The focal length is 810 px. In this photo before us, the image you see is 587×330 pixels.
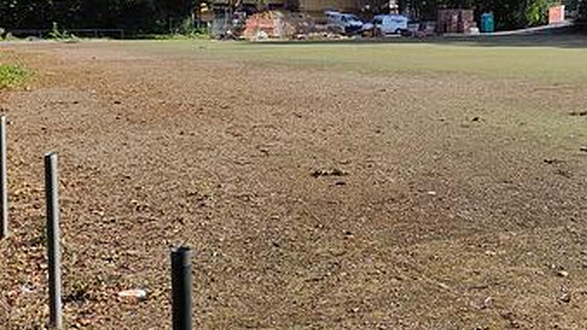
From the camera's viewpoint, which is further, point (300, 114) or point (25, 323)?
point (300, 114)

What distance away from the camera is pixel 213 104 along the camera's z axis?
17.1 metres

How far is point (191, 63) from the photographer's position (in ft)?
110

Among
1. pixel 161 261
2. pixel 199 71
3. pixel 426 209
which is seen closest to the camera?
pixel 161 261

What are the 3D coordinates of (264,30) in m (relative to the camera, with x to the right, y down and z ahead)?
(-2.86, -13.36, 79.65)

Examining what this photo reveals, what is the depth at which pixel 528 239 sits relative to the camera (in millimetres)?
6297

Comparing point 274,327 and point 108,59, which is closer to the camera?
point 274,327

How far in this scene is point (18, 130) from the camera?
44.8ft

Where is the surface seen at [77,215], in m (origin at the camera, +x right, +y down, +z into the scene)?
(-1.93, 0.43, 7.60)

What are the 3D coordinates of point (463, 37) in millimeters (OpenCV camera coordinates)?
(14706, -11066, 68436)

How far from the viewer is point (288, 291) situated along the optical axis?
17.5ft

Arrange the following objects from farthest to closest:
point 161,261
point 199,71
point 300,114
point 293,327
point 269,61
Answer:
1. point 269,61
2. point 199,71
3. point 300,114
4. point 161,261
5. point 293,327

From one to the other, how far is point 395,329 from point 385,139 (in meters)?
7.25

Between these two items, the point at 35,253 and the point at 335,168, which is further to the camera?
the point at 335,168

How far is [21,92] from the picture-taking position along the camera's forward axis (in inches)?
810

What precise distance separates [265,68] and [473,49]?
19297 millimetres

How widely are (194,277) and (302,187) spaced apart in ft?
9.82

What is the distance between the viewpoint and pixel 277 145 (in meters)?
11.4

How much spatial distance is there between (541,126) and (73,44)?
49.9 m

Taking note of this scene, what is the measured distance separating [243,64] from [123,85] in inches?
402

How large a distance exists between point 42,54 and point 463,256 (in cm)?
3850

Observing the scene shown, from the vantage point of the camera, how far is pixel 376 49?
46.4m

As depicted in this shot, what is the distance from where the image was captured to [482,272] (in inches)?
219
